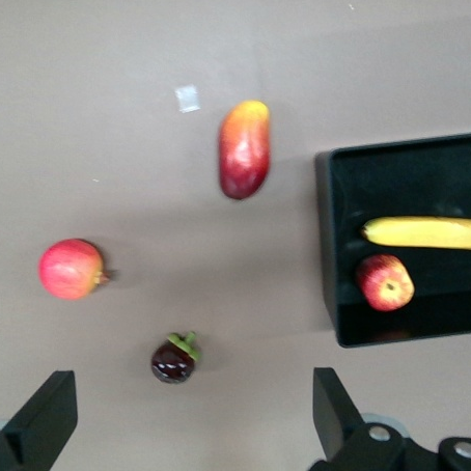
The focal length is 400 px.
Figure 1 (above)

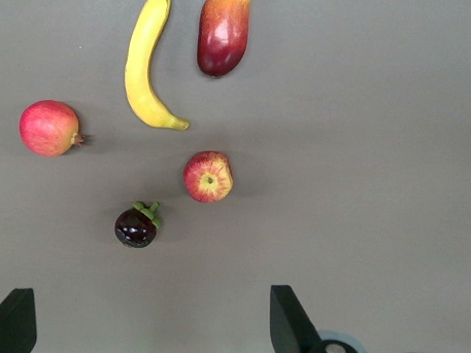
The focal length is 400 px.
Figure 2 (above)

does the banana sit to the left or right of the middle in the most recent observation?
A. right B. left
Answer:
B
